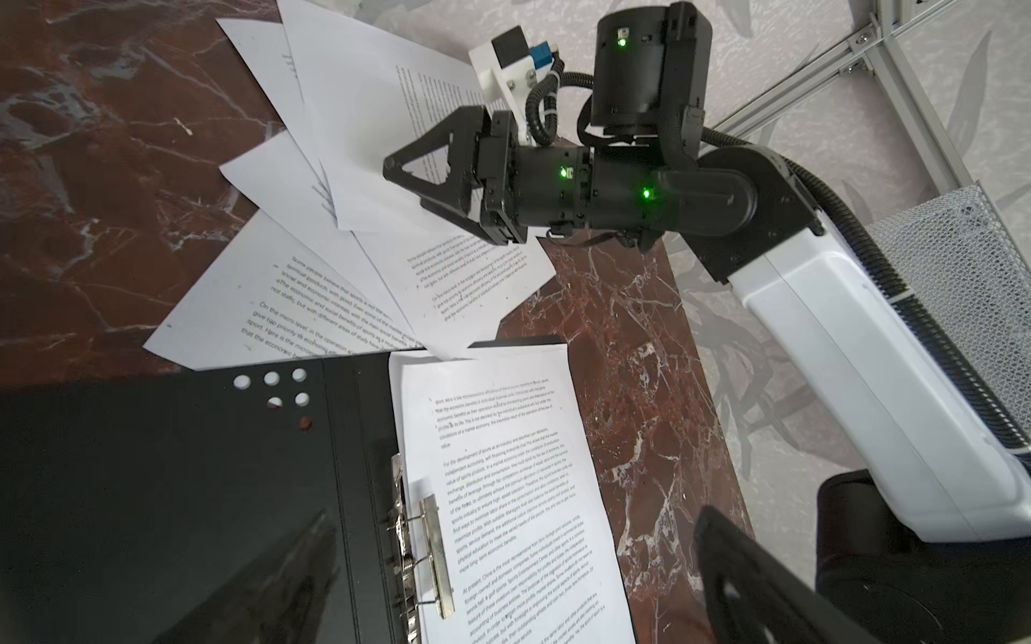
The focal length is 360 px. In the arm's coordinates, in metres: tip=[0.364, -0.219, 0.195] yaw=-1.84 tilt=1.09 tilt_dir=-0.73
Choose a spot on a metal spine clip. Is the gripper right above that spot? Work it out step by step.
Metal spine clip: pixel (406, 562)
Spot straight below the gripper: (314, 517)
Offset right in the picture ≈ 0.061 m
Offset up in the picture ≈ -0.026 m
Picture right, in the arm's axes = (cos(yaw), sin(yaw)) = (cos(-1.84), sin(-1.84)) = (-0.266, -0.964)
Picture up, in the arm's axes = (-sin(yaw), cos(yaw)) = (0.964, -0.266)
Move = offset right * picture right + offset up * picture up = 0.061 * (-0.266, -0.964) + (-0.026) * (0.964, -0.266) = (-0.041, -0.052) m
Goal = tip + move = (0.364, -0.219) + (-0.041, -0.052) = (0.323, -0.271) m
Distance to move = sqrt((-0.041)^2 + (-0.052)^2) = 0.066 m
Lined up (within 0.02 m)? 0.066 >= 0.02, so no
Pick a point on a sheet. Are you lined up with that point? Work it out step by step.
Sheet: pixel (270, 307)
Spot straight below the gripper: (314, 517)
Offset right in the picture ≈ -0.052 m
Offset up in the picture ≈ 0.116 m
Picture right, in the arm's axes = (cos(yaw), sin(yaw)) = (cos(-1.84), sin(-1.84)) = (-0.266, -0.964)
Picture up, in the arm's axes = (-sin(yaw), cos(yaw)) = (0.964, -0.266)
Move = offset right * picture right + offset up * picture up = -0.052 * (-0.266, -0.964) + 0.116 * (0.964, -0.266) = (0.126, 0.019) m
Goal = tip + move = (0.364, -0.219) + (0.126, 0.019) = (0.490, -0.200) m
Distance to move = sqrt(0.126^2 + 0.019^2) = 0.127 m
Lined up (within 0.02 m)? 0.127 >= 0.02, so no
